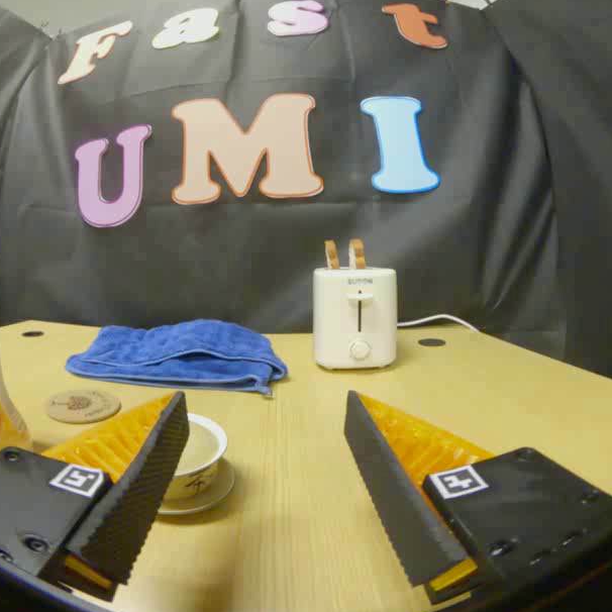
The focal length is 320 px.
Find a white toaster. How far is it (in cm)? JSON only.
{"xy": [353, 317], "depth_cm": 47.4}
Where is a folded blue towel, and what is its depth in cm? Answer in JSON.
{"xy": [181, 350], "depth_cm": 46.0}
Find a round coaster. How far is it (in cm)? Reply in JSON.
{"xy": [83, 404], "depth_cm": 31.8}
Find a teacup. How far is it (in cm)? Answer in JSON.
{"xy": [203, 452], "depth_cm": 19.7}
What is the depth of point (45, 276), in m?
0.853
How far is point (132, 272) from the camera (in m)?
0.837
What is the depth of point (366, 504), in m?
0.171
